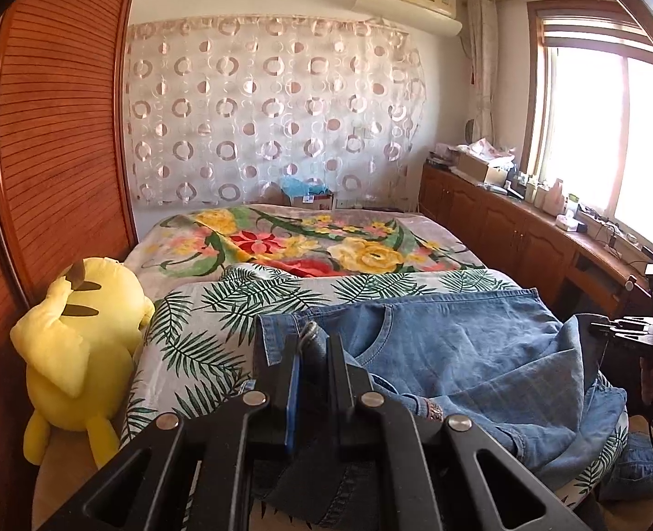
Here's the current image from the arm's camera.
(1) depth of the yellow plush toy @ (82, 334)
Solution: 330 mm
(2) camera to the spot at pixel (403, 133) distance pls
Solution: 1900 mm
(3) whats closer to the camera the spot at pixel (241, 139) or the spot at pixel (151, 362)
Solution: the spot at pixel (151, 362)
